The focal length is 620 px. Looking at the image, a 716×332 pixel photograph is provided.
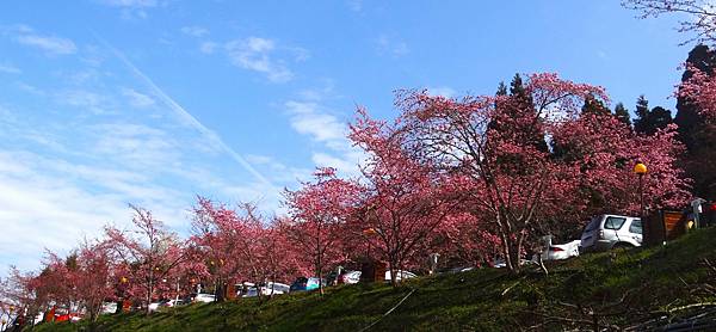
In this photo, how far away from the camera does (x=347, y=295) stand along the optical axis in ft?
61.5

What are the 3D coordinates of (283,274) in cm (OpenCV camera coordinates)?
(-370, 536, 3097)

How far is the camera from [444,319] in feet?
43.0

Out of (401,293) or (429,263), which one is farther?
(429,263)

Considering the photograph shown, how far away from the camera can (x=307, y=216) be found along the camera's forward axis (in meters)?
22.4

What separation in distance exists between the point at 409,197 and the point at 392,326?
538cm

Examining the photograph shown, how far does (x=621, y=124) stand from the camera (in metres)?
17.1

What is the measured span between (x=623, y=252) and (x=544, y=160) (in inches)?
128

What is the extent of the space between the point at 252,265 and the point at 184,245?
8.23m

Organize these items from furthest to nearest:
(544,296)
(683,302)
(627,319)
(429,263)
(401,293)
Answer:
(429,263) → (401,293) → (544,296) → (683,302) → (627,319)

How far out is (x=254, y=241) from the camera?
92.0 ft

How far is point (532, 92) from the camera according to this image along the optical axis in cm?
1564

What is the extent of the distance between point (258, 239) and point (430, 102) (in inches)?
567

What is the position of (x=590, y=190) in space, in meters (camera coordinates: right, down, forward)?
(9.43, 0.99, 25.34)

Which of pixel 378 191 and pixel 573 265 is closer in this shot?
pixel 573 265

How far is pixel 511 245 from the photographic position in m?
14.9

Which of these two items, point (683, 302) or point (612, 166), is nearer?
point (683, 302)

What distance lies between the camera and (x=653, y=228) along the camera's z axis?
53.0 feet

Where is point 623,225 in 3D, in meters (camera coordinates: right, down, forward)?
(8.12, 1.81, 19.08)

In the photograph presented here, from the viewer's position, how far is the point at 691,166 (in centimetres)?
3422

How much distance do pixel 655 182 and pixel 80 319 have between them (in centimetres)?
3333

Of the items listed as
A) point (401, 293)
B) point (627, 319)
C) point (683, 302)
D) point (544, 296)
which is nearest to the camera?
point (627, 319)

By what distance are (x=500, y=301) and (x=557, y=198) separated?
23.7 ft
